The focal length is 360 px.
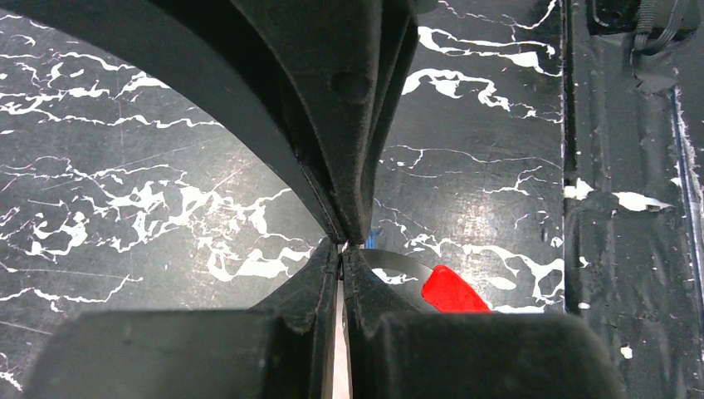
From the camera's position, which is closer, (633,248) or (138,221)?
(633,248)

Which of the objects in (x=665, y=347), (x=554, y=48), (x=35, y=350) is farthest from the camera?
(x=554, y=48)

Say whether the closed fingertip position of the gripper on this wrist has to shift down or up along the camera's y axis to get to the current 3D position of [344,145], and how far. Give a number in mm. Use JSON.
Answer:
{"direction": "up", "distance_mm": 31}

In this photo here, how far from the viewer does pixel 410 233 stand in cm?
22.4

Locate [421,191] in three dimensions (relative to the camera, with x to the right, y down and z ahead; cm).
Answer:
(4.9, -0.7, 23.3)

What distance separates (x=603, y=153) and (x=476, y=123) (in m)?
0.084

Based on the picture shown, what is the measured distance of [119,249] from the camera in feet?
0.781

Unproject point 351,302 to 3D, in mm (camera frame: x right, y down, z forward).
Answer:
(1, 23, 82)

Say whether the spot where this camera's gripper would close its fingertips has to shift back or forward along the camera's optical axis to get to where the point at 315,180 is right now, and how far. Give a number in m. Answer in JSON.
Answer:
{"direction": "back", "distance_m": 0.048}

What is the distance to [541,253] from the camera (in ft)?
0.700

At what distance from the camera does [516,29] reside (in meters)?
0.269

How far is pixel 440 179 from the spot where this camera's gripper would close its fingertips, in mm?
112

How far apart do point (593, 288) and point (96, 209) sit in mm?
325

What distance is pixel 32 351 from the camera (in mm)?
221

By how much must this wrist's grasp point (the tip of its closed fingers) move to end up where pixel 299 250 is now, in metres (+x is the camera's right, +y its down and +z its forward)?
(-0.027, 0.012, 0.078)

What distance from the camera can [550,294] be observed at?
205 mm

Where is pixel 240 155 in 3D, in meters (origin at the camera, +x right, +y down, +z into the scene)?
(-0.074, -0.034, 0.253)

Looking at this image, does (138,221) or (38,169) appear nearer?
(138,221)

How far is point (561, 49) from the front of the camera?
26.0 cm

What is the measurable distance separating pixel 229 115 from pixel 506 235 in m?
0.191

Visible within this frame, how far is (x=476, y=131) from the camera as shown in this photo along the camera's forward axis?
244 millimetres

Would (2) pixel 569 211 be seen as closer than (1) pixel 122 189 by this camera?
Yes

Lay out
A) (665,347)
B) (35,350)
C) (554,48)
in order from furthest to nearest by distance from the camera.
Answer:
1. (554,48)
2. (35,350)
3. (665,347)

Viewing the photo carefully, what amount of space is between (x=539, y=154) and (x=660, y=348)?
127mm

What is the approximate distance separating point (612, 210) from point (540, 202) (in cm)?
4.4

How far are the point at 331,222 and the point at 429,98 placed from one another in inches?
6.64

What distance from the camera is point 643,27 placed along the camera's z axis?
0.809ft
